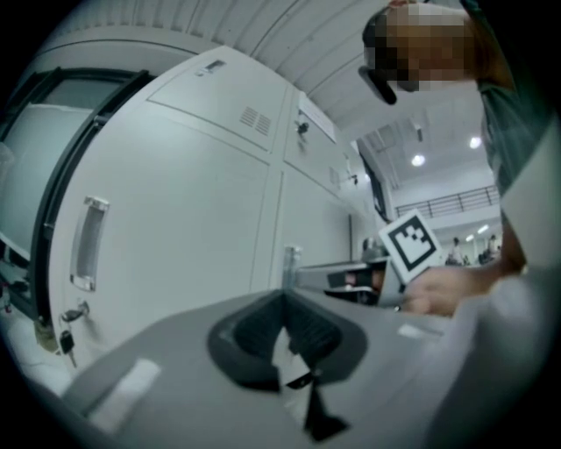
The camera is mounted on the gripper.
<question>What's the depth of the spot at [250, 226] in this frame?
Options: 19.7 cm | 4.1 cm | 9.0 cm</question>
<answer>19.7 cm</answer>
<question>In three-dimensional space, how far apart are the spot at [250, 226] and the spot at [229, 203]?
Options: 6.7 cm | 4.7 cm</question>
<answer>4.7 cm</answer>
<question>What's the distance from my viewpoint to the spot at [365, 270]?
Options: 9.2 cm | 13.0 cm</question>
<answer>13.0 cm</answer>
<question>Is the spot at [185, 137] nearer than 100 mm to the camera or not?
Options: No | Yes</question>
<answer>No</answer>
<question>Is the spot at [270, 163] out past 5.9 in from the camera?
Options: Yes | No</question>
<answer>Yes</answer>
